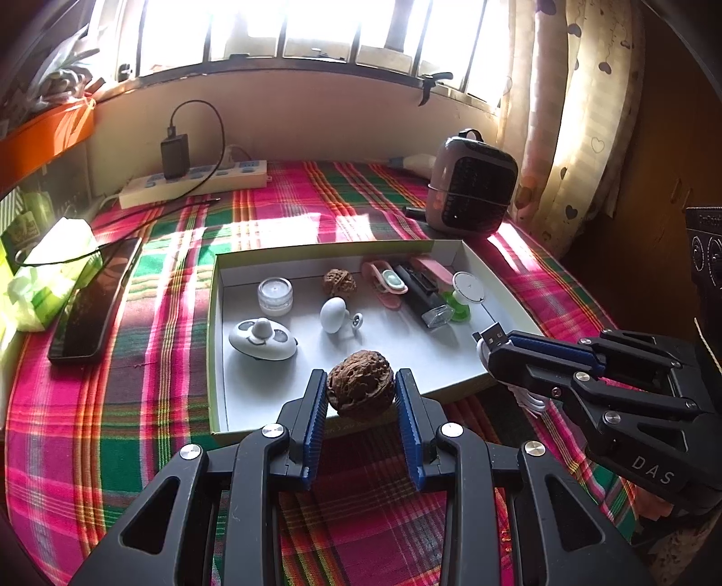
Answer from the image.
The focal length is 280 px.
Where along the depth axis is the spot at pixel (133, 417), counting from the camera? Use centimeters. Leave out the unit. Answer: 12.6
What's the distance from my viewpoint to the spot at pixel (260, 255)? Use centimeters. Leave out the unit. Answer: 21.3
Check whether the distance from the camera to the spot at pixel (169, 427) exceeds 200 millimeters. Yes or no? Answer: no
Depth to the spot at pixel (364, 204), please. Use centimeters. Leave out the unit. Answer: 38.0
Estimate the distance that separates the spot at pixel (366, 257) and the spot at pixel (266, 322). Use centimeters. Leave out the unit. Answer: 11.7
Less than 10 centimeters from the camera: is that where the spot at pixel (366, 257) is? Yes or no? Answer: no
